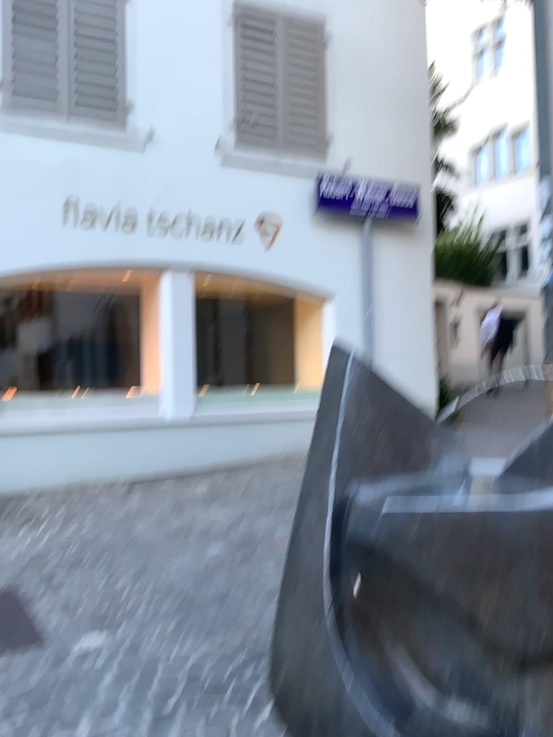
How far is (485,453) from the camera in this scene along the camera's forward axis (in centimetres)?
212

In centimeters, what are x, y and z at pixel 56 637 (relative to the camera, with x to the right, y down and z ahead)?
(-94, 115, 321)

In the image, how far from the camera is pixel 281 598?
2035 mm

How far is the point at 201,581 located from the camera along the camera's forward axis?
3.65m

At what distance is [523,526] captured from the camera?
5.37ft

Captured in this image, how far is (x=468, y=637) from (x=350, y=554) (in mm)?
424

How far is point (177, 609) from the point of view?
3.39m

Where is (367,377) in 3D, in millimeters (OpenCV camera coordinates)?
(271, 27, 2190)

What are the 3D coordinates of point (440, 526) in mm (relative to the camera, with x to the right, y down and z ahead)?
(404, 389, 1819)

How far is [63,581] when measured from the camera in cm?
376

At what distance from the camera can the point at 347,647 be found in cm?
188

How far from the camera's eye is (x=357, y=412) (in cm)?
212

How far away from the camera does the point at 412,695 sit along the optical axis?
1710mm

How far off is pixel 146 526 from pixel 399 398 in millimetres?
2584
